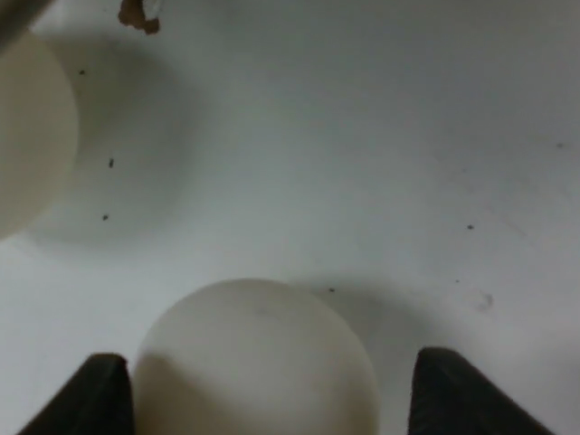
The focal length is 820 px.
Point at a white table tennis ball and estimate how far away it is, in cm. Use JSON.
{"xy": [253, 381], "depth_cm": 11.4}
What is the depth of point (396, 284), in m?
0.147
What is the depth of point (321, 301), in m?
0.136
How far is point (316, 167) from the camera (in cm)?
14.7
